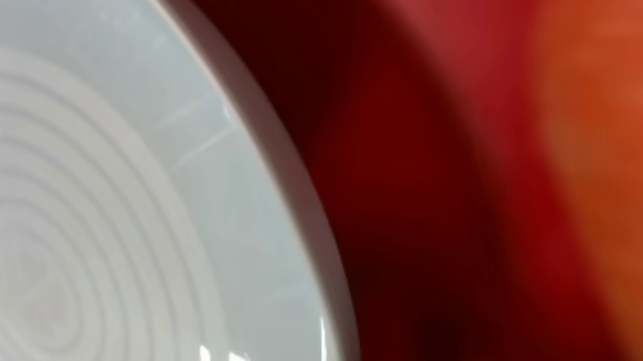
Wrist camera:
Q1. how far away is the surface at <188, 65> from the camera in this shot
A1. About 10.5cm

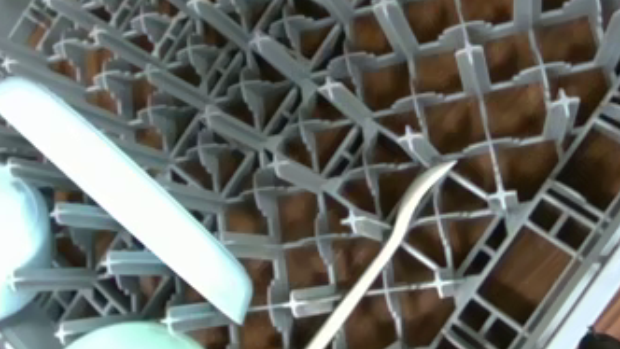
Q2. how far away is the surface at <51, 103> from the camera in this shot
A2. About 25.5cm

